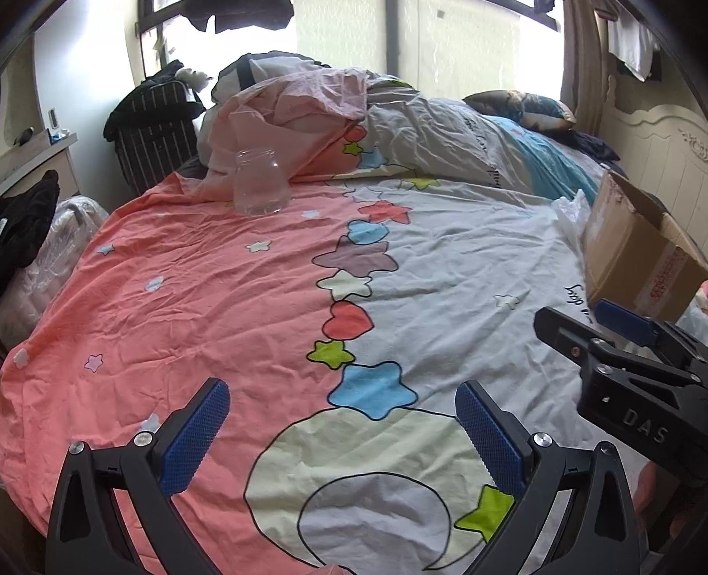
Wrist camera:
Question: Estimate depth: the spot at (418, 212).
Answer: 40.7 cm

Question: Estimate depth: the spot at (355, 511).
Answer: 13.7 cm

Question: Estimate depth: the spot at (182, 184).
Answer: 49.1 cm

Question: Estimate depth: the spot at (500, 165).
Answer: 49.4 cm

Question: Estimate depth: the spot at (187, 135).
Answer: 65.7 cm

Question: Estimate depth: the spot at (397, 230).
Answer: 36.9 cm

